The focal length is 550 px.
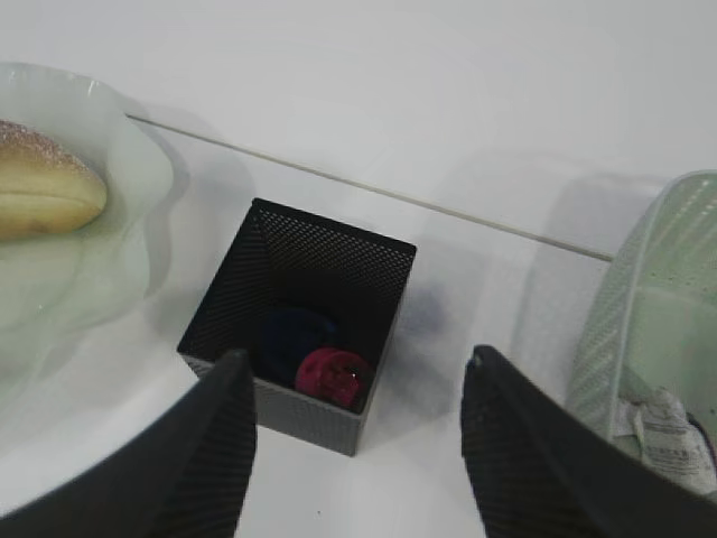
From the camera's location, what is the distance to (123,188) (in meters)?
0.326

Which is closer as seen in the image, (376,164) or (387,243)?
(387,243)

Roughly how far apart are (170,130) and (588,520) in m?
0.372

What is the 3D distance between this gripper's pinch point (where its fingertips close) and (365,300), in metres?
0.153

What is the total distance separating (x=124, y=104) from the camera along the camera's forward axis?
390 millimetres

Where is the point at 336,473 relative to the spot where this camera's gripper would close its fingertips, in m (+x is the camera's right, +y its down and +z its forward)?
(-0.011, 0.089, 0.158)

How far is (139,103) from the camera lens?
391mm

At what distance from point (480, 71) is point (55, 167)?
292 millimetres

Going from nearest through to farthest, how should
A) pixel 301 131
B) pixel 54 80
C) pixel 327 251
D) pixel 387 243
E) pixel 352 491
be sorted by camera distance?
pixel 387 243
pixel 327 251
pixel 352 491
pixel 54 80
pixel 301 131

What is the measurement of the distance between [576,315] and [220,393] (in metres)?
0.275

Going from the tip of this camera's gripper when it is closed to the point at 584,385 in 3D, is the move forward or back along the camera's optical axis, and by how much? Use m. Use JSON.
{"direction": "forward", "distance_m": 0.128}

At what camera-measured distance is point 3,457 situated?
278mm

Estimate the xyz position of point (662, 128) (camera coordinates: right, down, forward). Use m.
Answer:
(0.213, -0.084, 0.391)

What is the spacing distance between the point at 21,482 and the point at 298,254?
0.589 feet

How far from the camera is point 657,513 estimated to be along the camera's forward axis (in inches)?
2.46

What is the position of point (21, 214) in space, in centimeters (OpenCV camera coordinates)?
(-18.1, -1.8, 29.6)

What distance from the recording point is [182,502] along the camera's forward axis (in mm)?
74

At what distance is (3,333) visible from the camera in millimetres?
306

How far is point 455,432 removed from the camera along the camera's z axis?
0.953 ft

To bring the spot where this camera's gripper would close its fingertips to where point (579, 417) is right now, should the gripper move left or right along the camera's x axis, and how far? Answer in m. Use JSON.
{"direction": "right", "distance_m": 0.096}

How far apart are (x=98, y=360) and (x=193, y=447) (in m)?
0.255

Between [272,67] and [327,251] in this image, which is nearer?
[327,251]

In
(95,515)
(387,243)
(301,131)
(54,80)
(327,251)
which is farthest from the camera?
(301,131)

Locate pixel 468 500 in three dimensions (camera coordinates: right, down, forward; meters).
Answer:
(0.054, 0.126, 0.275)

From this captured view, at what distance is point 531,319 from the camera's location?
32.2cm

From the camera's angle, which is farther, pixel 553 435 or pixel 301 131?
pixel 301 131

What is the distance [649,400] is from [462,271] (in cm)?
11.8
